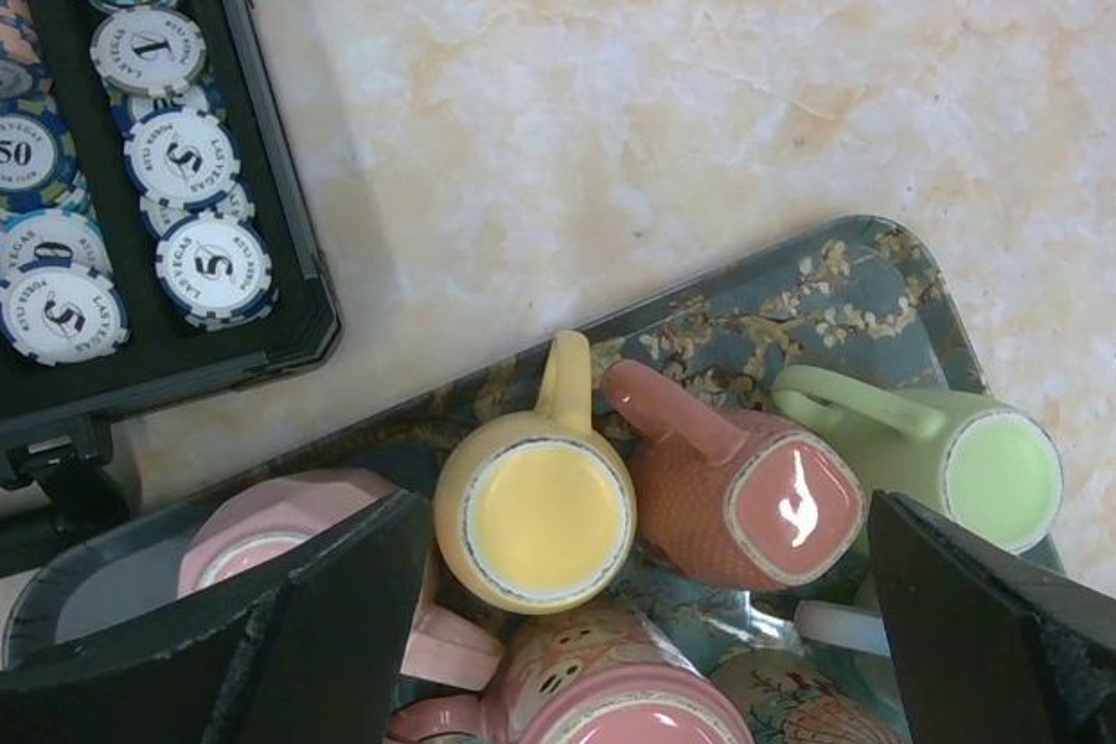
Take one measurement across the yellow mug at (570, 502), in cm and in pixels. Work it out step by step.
Physical size ~ 6.6 cm
Opposite edges: (483, 425), (628, 554)
Apparent size = sqrt((628 - 483)**2 + (554 - 425)**2) = 194 px
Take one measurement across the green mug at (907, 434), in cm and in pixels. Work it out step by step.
Physical size ~ 12.3 cm
Opposite edges: (777, 378), (1060, 500)
Apparent size = sqrt((1060 - 777)**2 + (500 - 378)**2) = 308 px
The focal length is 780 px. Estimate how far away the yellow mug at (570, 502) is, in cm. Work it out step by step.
Depth = focal length * physical size / apparent size = 780 * 6.6 / 194 = 26.5 cm
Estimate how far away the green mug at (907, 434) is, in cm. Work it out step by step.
Depth = focal length * physical size / apparent size = 780 * 12.3 / 308 = 31.1 cm
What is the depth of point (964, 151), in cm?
42.4
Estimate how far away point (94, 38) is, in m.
0.288
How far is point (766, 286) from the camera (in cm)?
39.0
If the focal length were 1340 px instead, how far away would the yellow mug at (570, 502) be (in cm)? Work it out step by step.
Depth = focal length * physical size / apparent size = 1340 * 6.6 / 194 = 45.6 cm
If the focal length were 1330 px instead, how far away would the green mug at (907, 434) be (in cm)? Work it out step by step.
Depth = focal length * physical size / apparent size = 1330 * 12.3 / 308 = 53.1 cm
